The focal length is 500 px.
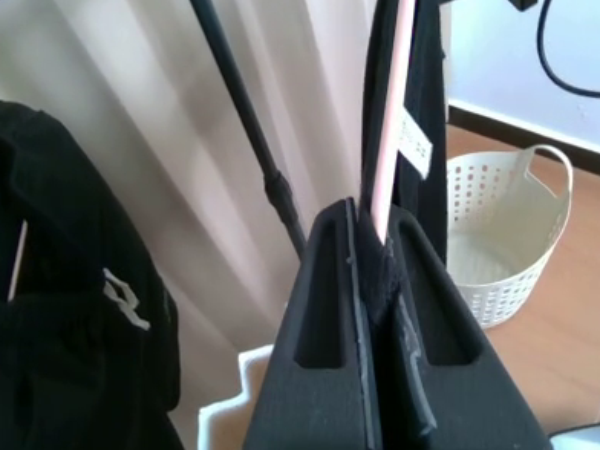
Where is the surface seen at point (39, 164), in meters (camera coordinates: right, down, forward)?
(-0.245, -0.057, 0.483)

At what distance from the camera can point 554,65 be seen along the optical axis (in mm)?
1338

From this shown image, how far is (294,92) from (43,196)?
0.557 meters

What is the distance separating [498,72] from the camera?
1.475 metres

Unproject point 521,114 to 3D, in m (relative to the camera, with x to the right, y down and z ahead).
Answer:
(0.701, -0.351, 1.535)

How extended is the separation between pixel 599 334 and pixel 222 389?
996 mm

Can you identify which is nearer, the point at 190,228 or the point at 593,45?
the point at 190,228

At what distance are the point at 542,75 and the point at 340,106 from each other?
0.707 metres

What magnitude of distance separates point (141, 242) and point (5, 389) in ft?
1.124

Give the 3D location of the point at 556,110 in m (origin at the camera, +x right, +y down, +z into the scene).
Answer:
(0.766, -0.340, 1.439)

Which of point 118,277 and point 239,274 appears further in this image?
point 239,274

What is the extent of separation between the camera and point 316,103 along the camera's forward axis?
3.245 feet

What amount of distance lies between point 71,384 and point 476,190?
1.178 meters

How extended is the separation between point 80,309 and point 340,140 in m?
0.801

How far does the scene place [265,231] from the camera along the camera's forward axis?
3.786 ft

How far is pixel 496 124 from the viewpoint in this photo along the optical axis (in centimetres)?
161.4

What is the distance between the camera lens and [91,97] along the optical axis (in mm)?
653

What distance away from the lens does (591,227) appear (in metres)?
1.410

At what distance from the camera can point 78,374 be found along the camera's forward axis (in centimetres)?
40.2

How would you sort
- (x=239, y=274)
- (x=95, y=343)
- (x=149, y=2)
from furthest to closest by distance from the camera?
(x=239, y=274), (x=149, y=2), (x=95, y=343)

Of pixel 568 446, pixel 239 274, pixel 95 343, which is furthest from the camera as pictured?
pixel 239 274

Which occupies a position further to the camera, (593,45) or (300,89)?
(593,45)

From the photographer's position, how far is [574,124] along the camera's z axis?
1430 mm
